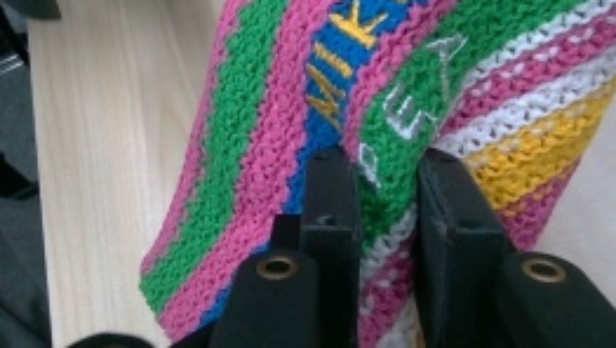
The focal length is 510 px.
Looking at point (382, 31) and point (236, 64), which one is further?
point (236, 64)

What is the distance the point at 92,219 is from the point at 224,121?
5.78 inches

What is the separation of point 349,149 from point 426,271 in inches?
0.93

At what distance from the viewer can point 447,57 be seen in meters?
0.082

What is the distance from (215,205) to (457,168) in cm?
5.9

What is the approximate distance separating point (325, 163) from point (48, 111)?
227 millimetres

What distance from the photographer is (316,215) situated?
0.071 m

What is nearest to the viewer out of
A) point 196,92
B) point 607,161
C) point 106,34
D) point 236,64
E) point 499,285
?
point 499,285

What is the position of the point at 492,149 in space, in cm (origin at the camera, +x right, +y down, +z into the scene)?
(3.3, -0.4, 8.9)

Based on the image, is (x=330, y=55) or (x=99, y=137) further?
(x=99, y=137)

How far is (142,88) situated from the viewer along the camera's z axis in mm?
253

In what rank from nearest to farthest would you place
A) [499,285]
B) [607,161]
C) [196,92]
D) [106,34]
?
[499,285], [607,161], [196,92], [106,34]

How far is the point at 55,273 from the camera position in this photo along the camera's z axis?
0.226m

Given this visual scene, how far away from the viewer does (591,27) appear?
79 mm

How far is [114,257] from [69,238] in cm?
2.6

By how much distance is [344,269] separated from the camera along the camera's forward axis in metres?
0.070

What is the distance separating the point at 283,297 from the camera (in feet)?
0.203

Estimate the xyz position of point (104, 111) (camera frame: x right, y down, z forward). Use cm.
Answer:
(-10.0, -3.1, 25.4)

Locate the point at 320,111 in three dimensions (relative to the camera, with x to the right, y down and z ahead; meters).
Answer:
(0.002, -0.011, 0.092)

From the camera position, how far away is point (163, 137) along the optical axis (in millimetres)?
237

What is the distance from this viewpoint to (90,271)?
22.1cm

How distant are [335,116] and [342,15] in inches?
0.69
